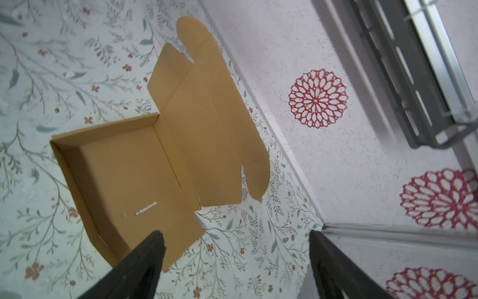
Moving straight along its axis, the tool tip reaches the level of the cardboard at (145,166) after 22.7 centimeters.
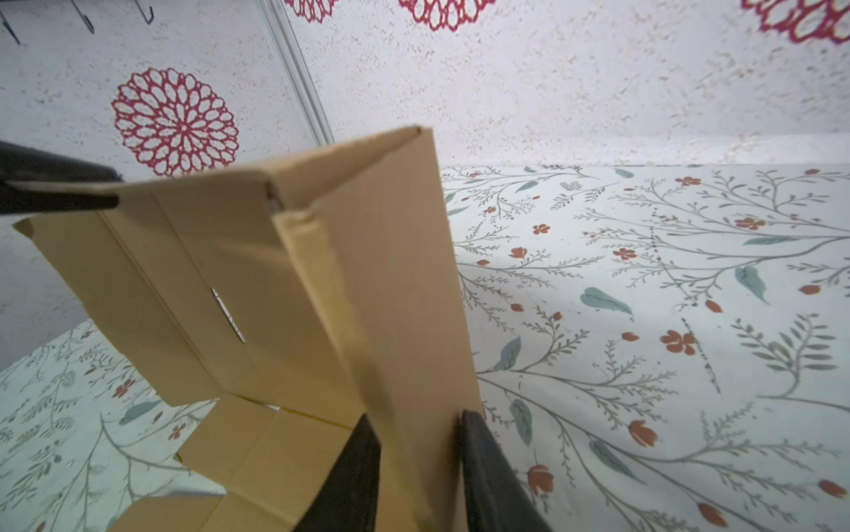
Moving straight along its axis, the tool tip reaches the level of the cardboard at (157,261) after 7.6 centimeters.
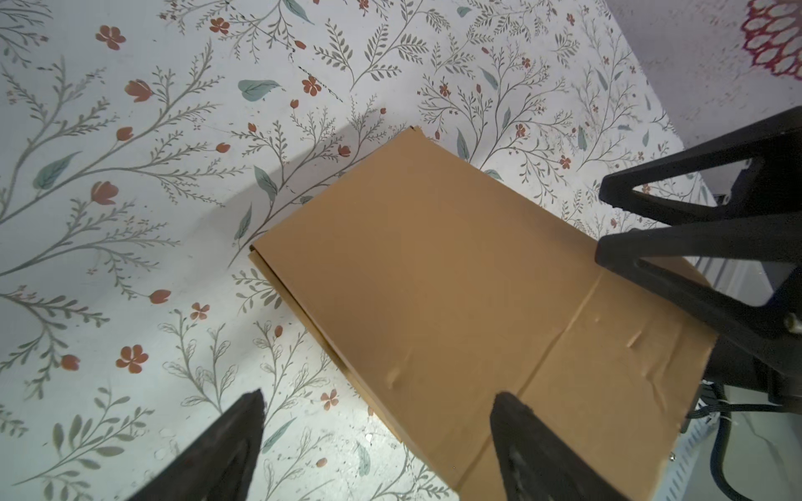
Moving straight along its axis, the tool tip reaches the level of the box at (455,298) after 6.5 centimeters.
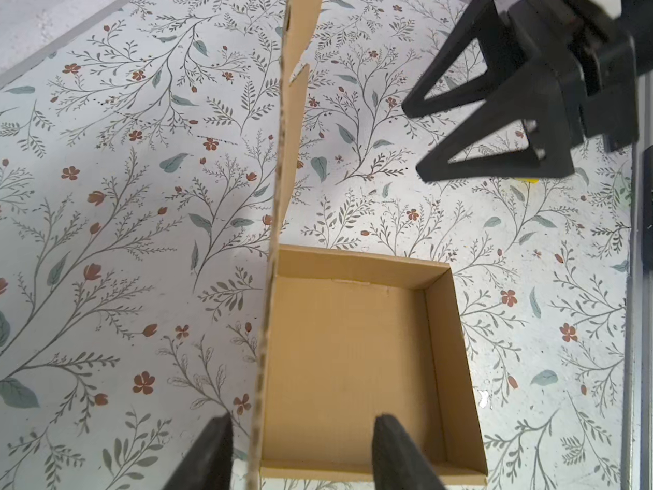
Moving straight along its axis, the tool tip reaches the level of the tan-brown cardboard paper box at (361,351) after 16.1 centimeters.
